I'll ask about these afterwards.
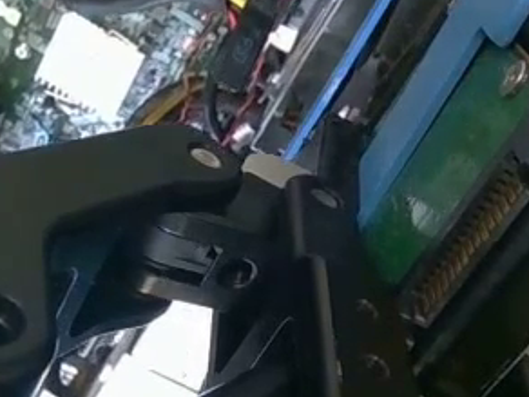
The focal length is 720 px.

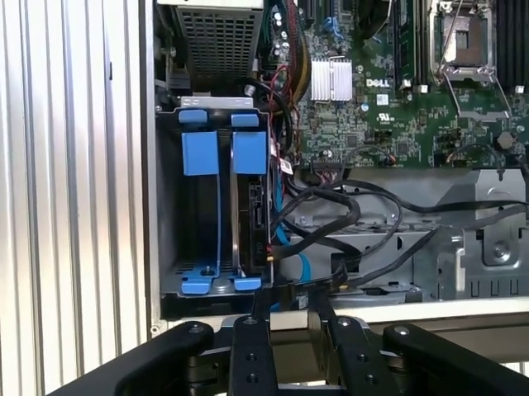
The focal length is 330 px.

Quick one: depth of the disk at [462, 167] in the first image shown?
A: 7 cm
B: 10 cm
B: 10 cm
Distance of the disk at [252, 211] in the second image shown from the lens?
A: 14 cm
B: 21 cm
B: 21 cm
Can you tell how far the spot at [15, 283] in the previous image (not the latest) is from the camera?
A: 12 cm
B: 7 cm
B: 7 cm
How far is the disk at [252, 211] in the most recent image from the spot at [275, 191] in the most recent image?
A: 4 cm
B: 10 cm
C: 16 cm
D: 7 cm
D: 7 cm
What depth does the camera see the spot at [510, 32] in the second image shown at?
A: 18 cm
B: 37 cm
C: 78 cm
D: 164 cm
B: 37 cm
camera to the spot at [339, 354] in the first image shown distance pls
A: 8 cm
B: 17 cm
A: 8 cm
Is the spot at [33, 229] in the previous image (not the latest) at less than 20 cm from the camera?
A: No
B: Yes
B: Yes
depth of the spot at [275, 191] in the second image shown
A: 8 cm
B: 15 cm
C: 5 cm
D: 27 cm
D: 27 cm
